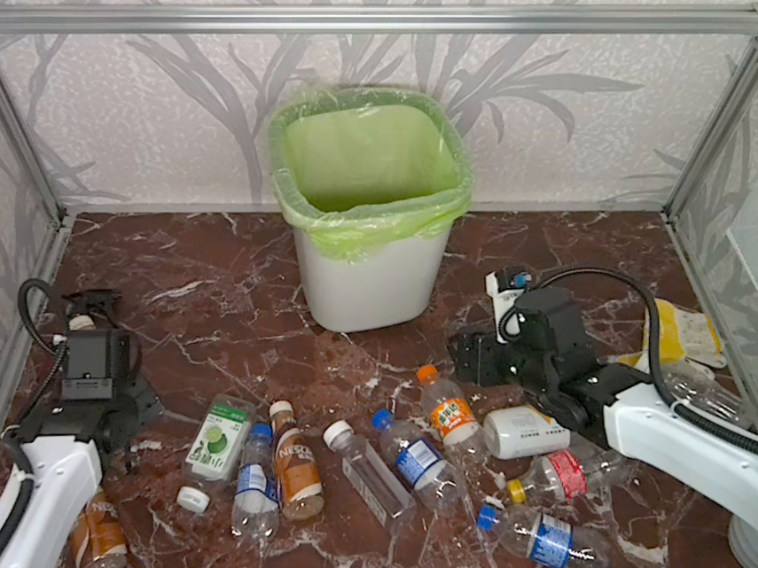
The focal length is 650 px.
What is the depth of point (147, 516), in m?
0.88
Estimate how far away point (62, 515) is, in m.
0.52
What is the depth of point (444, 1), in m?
0.98
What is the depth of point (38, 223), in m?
1.25
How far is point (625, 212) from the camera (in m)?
1.25
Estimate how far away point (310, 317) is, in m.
1.06
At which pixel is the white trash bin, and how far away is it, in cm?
(378, 290), 103.5 cm
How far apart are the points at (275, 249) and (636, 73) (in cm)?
68.1
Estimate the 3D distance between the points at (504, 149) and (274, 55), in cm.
45.0
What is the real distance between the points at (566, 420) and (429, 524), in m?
0.30
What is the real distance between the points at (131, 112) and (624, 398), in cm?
89.5
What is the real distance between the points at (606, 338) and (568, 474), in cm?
29.1
